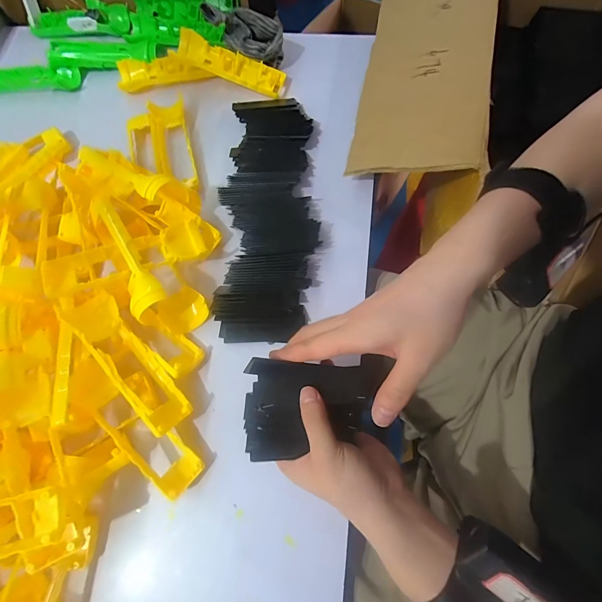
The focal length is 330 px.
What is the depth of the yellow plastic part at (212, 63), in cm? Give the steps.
Opposite edges: (117, 68), (284, 73)
Physical span ≈ 24.2 cm
Apparent span = √((284 - 117)² + (73 - 68)²) = 167 px
Depth = focal length · physical span / apparent span = 330 · 24.2 / 167 = 47.8 cm
